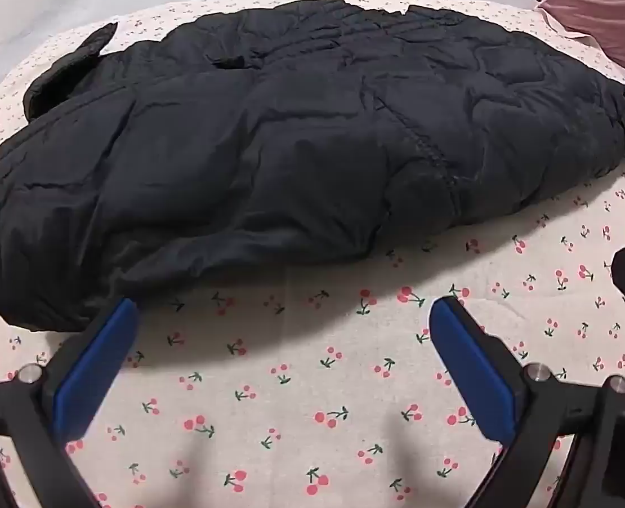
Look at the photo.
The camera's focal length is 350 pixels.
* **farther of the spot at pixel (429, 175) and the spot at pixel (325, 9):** The spot at pixel (325, 9).
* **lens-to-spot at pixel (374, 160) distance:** 17.6 centimetres.
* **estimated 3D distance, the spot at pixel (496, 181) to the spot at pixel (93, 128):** 25.9 centimetres.
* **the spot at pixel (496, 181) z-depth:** 20.8 centimetres.
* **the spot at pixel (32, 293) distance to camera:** 15.0 centimetres.
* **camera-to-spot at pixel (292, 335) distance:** 20.5 centimetres.
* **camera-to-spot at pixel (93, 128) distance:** 16.3 centimetres.
